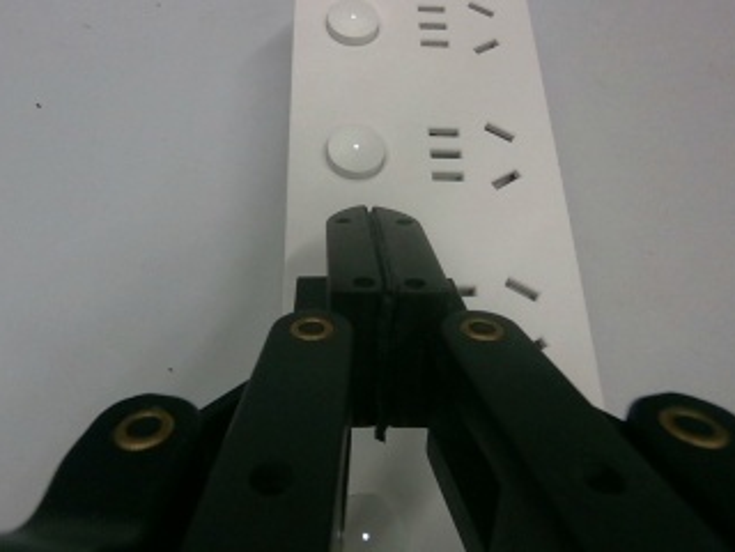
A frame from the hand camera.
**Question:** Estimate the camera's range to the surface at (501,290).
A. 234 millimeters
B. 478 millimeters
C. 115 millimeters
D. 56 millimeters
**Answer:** C

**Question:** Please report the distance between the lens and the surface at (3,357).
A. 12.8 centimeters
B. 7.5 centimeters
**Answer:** A

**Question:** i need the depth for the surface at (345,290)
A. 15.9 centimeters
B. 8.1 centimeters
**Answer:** B

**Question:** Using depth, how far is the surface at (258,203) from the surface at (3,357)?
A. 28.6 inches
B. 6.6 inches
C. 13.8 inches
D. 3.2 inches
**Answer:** D

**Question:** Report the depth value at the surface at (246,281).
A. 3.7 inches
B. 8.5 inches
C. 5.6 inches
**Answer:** C

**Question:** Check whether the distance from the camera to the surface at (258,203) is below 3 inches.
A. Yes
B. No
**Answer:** B

